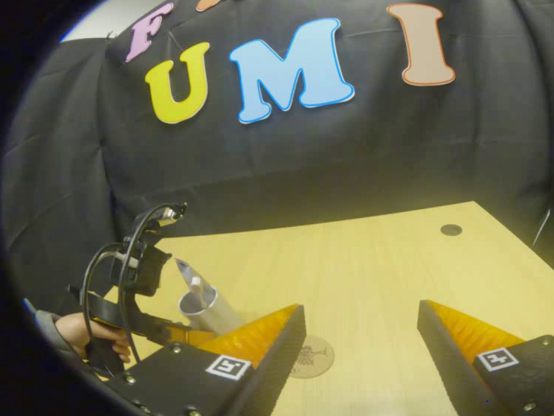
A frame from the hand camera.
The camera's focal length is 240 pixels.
Q: How much distance separates the camera from the spot at pixel (392, 255), in mm? Just the number.
A: 449
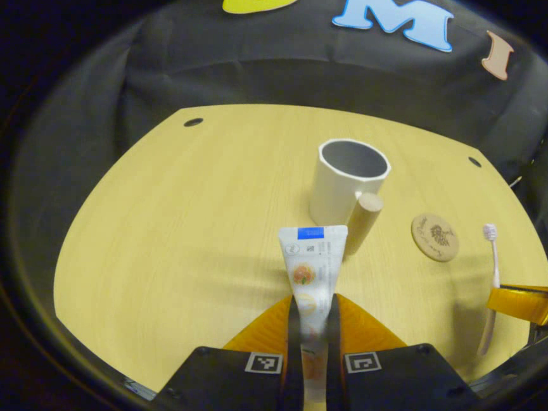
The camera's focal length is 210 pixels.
Q: How much distance separates the camera from the spot at pixel (396, 149), in mm? Just the number.
A: 396
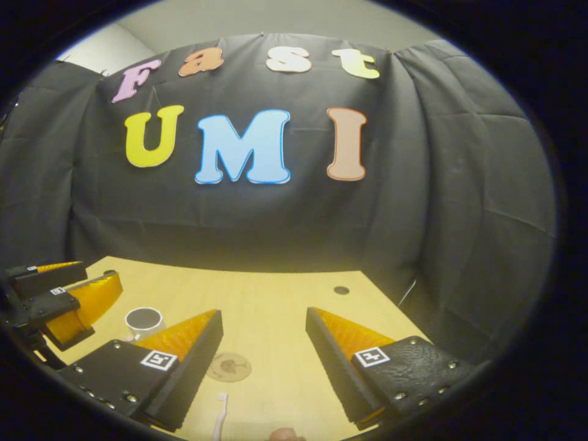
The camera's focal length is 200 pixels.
Q: How much distance separates the camera from the spot at pixel (388, 158), in mm? Just the number.
A: 671
